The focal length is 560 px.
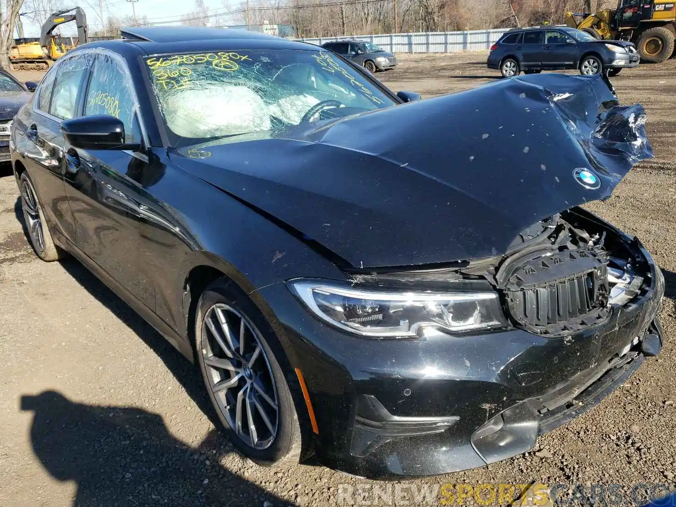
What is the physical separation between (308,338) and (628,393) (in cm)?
178

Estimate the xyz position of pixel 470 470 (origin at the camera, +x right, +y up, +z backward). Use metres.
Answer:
(0.54, -0.88, -2.28)

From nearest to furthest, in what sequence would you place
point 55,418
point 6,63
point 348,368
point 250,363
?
point 348,368
point 250,363
point 55,418
point 6,63

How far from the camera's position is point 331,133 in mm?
2794

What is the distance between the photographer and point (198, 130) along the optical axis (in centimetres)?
288

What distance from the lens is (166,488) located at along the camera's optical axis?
7.54 ft

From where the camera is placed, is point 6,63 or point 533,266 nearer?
point 533,266

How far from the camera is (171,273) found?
2534 millimetres

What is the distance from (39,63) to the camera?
3708 cm

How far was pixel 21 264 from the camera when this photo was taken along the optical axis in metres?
4.86

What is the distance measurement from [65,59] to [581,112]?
364cm

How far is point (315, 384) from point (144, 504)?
0.94 meters

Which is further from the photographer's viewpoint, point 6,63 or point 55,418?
point 6,63

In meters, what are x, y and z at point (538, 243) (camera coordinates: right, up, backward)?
(0.79, 0.04, -2.21)

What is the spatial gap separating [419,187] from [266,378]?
946 mm

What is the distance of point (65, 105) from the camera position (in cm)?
394

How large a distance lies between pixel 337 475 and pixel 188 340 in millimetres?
901

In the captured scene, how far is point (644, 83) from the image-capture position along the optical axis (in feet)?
51.1

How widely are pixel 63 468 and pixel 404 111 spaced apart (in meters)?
2.29

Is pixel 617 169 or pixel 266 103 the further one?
pixel 266 103

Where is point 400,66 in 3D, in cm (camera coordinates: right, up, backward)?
(350, 1044, -3131)

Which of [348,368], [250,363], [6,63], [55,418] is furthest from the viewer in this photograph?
[6,63]

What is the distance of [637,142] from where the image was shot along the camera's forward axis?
8.13 ft
